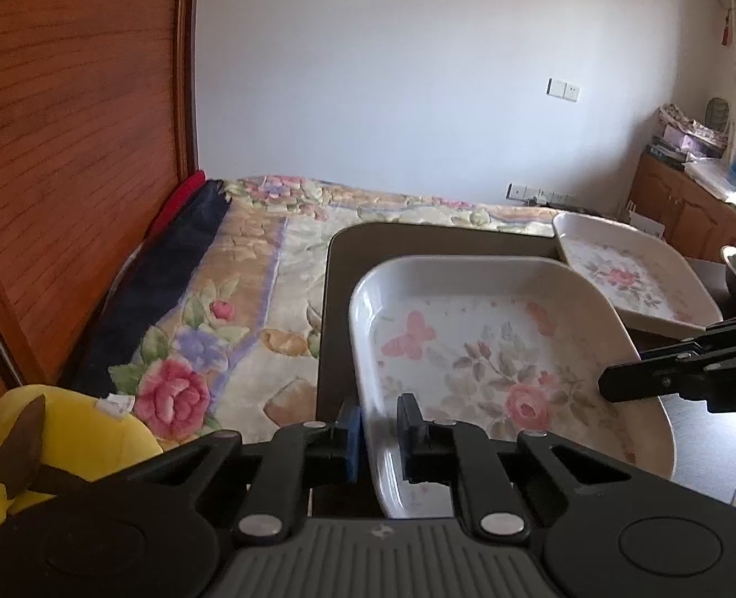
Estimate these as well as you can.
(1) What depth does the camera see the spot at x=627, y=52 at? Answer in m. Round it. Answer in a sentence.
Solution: The photo places the spot at x=627, y=52 at a depth of 1.5 m.
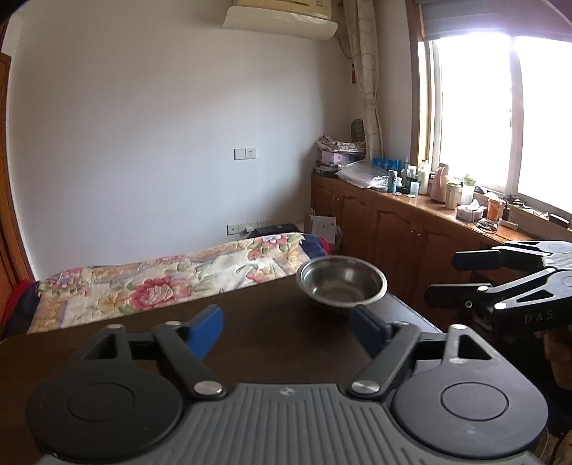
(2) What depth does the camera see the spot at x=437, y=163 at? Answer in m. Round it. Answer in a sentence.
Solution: The photo places the spot at x=437, y=163 at a depth of 1.6 m.
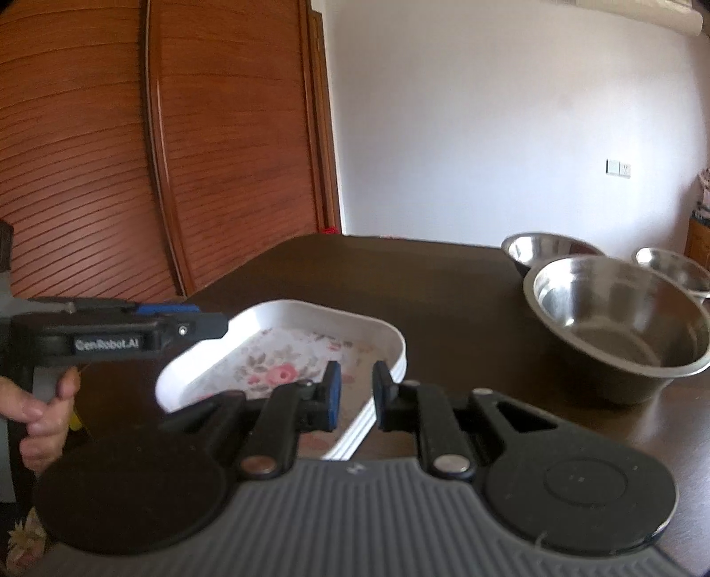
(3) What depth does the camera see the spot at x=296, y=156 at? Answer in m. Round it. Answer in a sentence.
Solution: The photo places the spot at x=296, y=156 at a depth of 1.2 m.
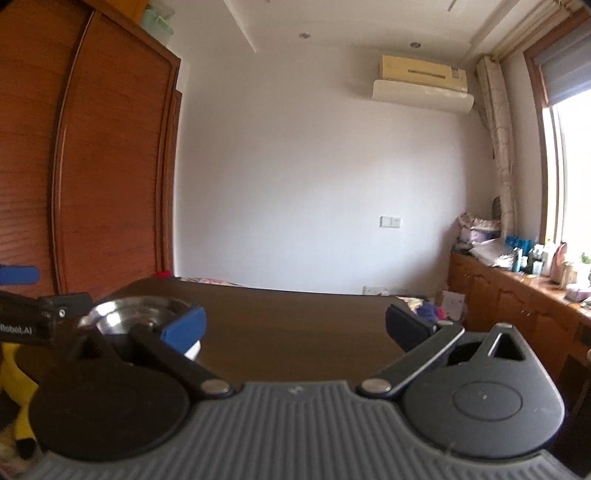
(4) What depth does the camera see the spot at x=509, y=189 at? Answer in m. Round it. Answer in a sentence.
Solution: The photo places the spot at x=509, y=189 at a depth of 1.6 m.
